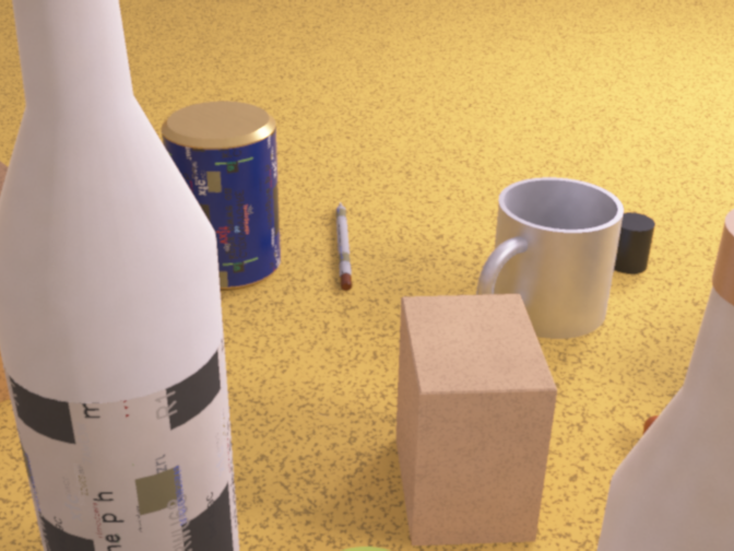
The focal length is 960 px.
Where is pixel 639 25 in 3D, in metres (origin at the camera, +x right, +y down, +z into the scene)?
(0.335, -0.307, 1.195)

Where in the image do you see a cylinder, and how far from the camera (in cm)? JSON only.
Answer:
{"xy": [634, 243], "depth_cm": 66.3}

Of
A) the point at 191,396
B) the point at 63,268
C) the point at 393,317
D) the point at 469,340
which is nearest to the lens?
the point at 63,268

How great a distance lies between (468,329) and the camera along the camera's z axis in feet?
1.475

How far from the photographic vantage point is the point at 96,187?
28.2cm

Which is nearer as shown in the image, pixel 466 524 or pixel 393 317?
pixel 466 524

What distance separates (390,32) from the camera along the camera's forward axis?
1163mm

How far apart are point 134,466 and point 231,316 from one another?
30.4cm

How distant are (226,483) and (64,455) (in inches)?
2.64

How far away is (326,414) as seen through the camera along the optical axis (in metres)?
0.537

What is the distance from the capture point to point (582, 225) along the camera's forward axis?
637 mm

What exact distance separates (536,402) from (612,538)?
13.1 centimetres

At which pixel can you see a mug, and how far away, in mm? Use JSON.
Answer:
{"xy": [554, 258], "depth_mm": 577}

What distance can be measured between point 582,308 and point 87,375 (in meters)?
0.371

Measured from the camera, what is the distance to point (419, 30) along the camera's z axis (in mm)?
1172

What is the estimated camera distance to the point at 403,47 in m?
1.112

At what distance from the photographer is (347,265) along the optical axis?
0.666 meters

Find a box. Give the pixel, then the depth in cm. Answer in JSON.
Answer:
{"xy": [472, 419], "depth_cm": 41.7}

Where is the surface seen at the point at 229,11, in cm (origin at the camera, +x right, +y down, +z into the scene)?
(-17.7, -34.0, 123.5)

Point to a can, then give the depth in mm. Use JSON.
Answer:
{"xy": [232, 183], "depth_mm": 605}
